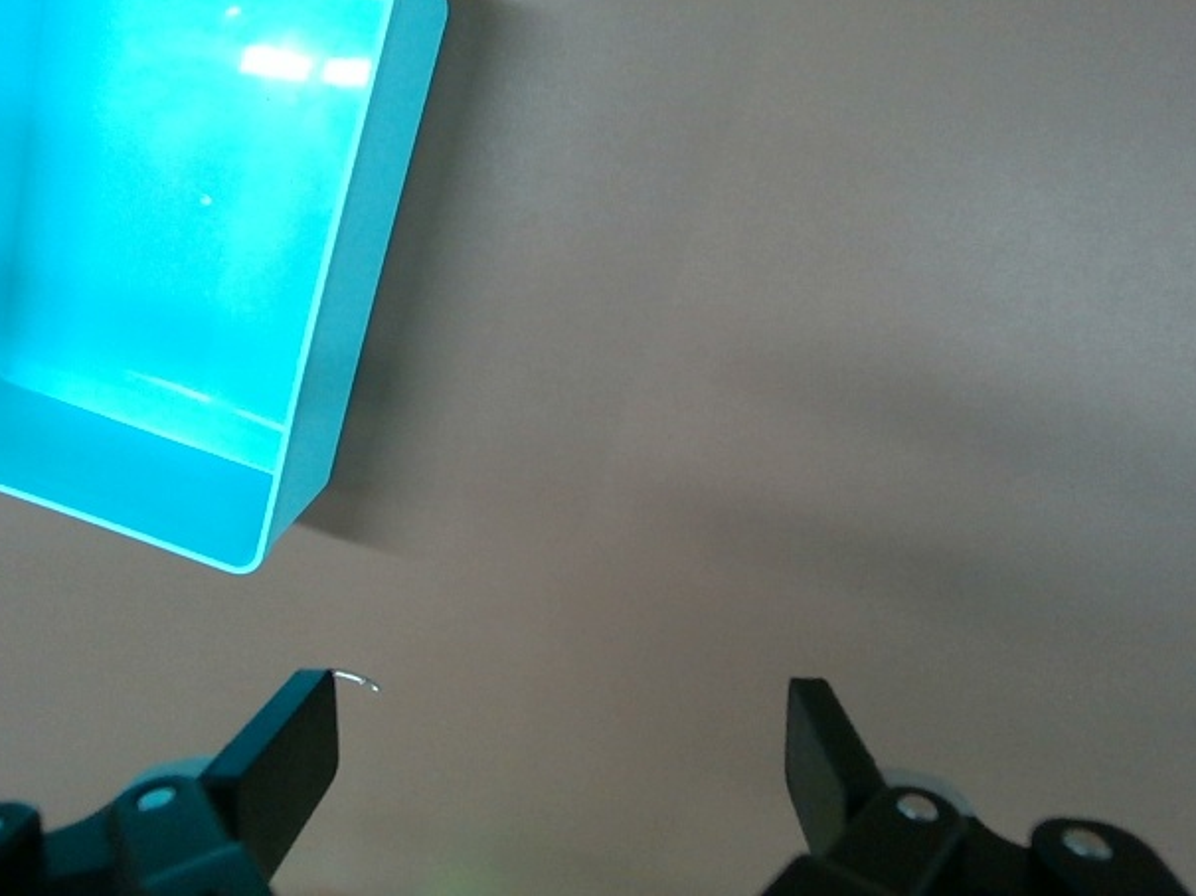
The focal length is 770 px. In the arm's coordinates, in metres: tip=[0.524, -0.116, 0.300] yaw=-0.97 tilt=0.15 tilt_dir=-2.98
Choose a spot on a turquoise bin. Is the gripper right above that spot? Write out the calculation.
Turquoise bin: pixel (198, 113)
Spot straight below the gripper: (625, 421)
Gap right in the picture ≈ -0.241 m
Gap up in the picture ≈ 0.184 m
Picture right, in the arm's axes = (cos(yaw), sin(yaw)) = (cos(-0.97), sin(-0.97)) = (0.565, -0.825)
Picture up, in the arm's axes = (-sin(yaw), cos(yaw)) = (0.825, 0.565)
Move = gap right × picture right + gap up × picture up = -0.241 × (0.565, -0.825) + 0.184 × (0.825, 0.565) = (0.016, 0.303) m
Goal = tip + move = (0.524, -0.116) + (0.016, 0.303) = (0.540, 0.187) m
Length of the move = √(0.016² + 0.303²) = 0.303 m
Lined up (within 0.02 m)? 0.303 ≥ 0.02, so no
